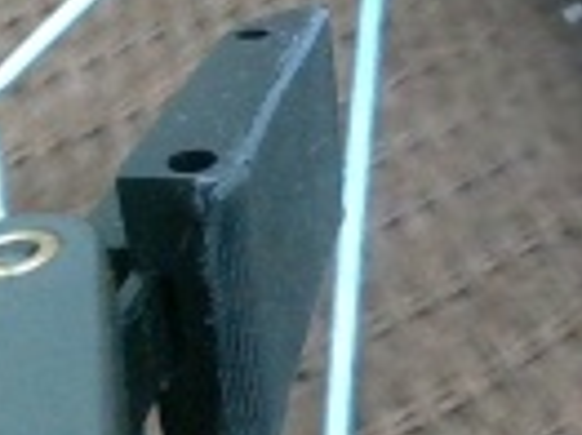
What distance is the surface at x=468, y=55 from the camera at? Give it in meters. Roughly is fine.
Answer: 0.31 m from the camera.
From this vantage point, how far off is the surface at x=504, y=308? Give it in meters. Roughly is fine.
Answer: Depth: 0.26 m.
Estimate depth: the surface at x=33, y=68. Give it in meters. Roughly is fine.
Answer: It's roughly 0.32 m from the lens.
